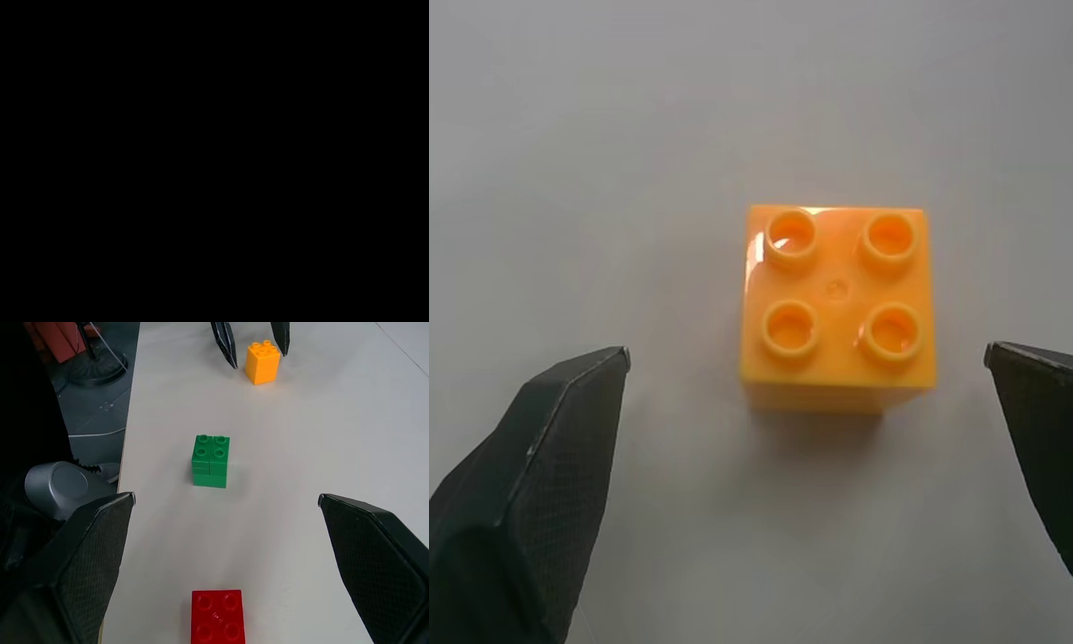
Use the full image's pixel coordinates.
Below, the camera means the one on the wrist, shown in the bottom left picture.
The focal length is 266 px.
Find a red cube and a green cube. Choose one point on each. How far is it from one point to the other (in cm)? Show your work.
Red cube: pixel (217, 617), depth ≈ 15.7 cm
Green cube: pixel (211, 460), depth ≈ 22.3 cm
Offset in the image plane ≈ 9.9 cm
Depth offset = 22.3 - 15.7 = 6.6 cm
Straight-line distance = √(offset in the image plane² + depth offset²) = √(9.9² + 6.6²) = 11.9 cm
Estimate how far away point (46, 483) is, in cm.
36.9
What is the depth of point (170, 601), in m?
0.190
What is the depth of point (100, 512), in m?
0.073
